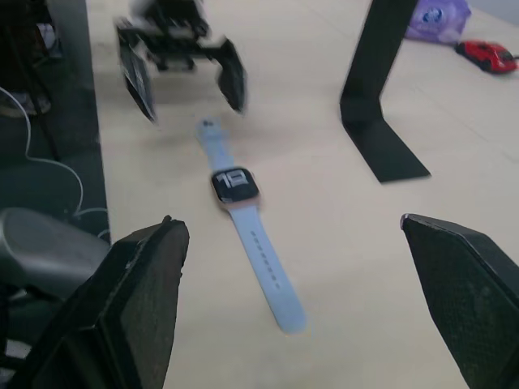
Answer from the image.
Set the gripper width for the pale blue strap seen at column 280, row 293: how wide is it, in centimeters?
1.8
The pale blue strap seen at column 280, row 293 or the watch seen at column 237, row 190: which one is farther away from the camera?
watch
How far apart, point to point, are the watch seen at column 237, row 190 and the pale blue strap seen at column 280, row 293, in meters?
0.088
